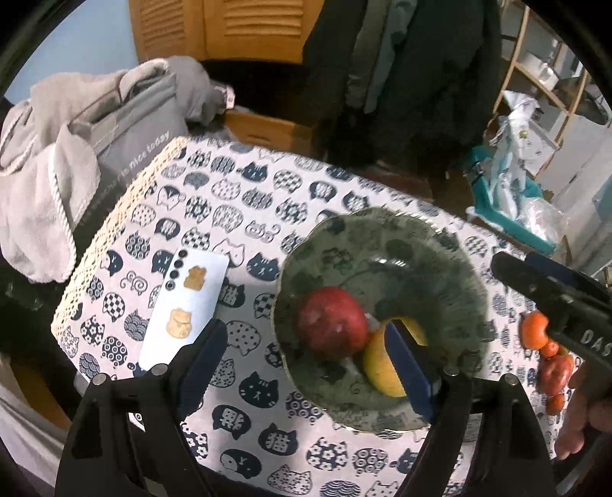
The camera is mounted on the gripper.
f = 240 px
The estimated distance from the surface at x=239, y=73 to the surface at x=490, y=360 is 1.010 m.
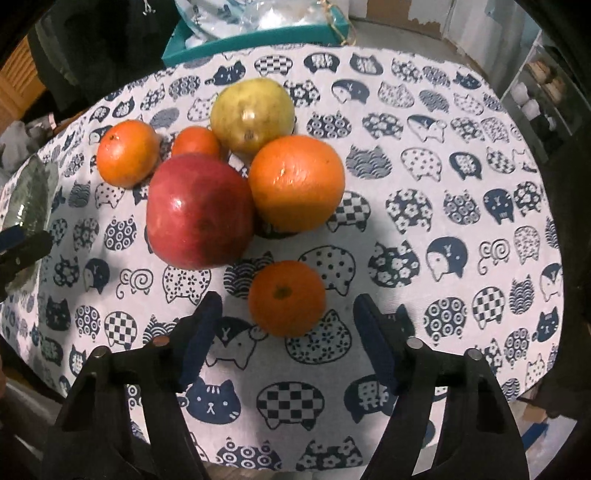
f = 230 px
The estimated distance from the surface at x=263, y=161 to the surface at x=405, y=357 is 0.121 m.
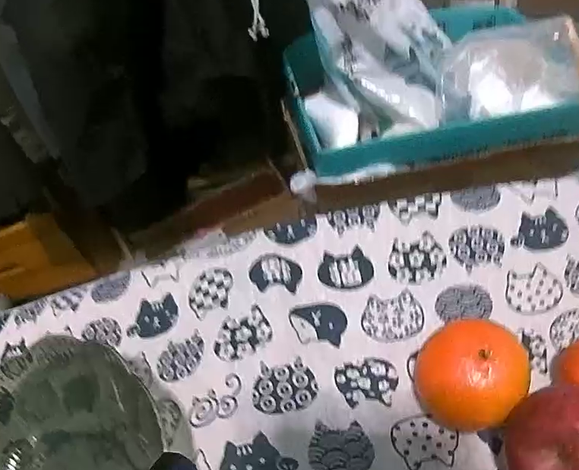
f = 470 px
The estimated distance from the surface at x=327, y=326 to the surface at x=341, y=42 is 0.332 m.
